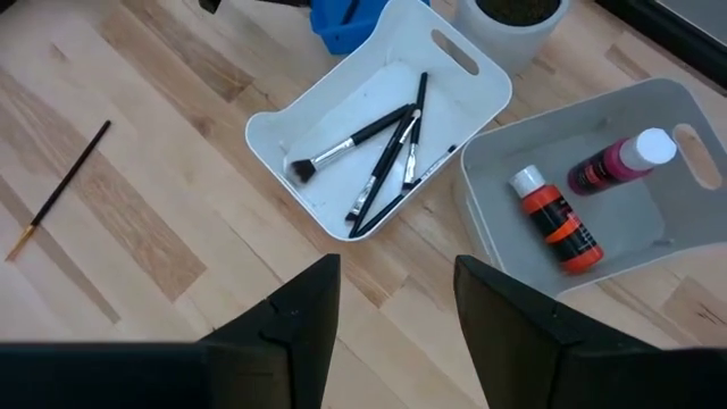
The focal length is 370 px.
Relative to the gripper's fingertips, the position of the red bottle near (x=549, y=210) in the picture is higher.
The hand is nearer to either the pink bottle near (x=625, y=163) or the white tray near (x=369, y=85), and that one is the pink bottle.
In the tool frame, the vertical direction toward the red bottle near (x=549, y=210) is down.
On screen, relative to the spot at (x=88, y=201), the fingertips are lower.
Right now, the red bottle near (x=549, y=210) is 0.26 m from the gripper tips.
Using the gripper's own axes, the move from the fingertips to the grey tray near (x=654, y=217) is 0.27 m to the right, 0.08 m down and 0.23 m forward.
